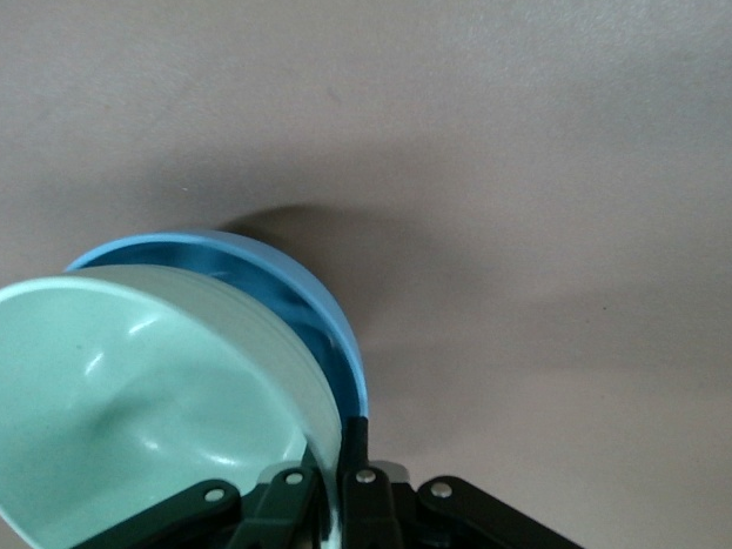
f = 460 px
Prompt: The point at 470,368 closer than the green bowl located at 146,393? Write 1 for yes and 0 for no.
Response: 0

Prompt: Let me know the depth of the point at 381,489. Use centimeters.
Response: Somewhere near 11.1 cm.

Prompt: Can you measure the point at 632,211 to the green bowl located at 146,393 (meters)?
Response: Straight line: 0.216 m.

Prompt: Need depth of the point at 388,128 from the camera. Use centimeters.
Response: Somewhere near 18.8 cm.

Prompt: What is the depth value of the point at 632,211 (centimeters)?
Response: I'd estimate 18.8 cm.

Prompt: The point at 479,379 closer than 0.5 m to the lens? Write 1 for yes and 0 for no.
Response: 1

